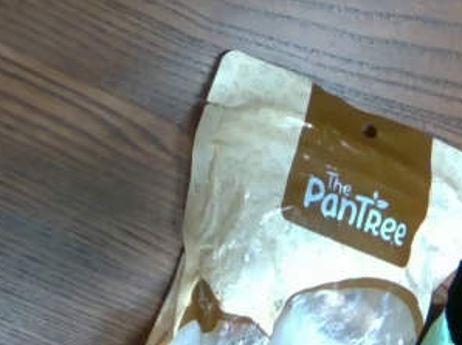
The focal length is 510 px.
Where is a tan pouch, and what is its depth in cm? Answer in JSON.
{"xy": [340, 204], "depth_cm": 21.6}
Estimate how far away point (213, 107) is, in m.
0.224
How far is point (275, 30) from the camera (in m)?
0.237
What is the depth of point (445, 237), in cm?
23.4
